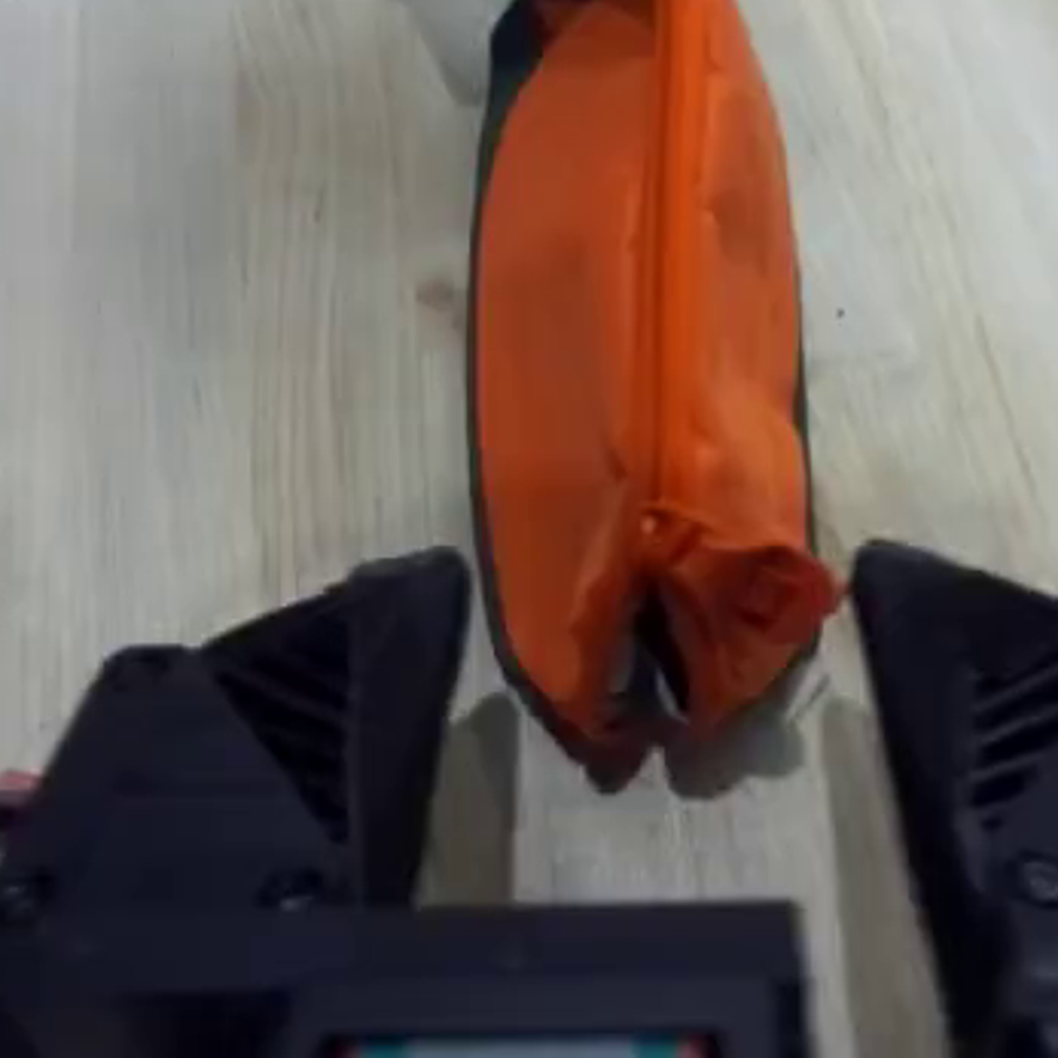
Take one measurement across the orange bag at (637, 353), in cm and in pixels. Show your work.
True size ≈ 7.7 cm
Opposite edges: (469, 374), (799, 333)
Size in the image = √((799 - 469)² + (374 - 333)²) = 333 px
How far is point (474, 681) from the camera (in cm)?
26.1
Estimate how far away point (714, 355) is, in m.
0.210
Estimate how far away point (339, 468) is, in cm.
28.4
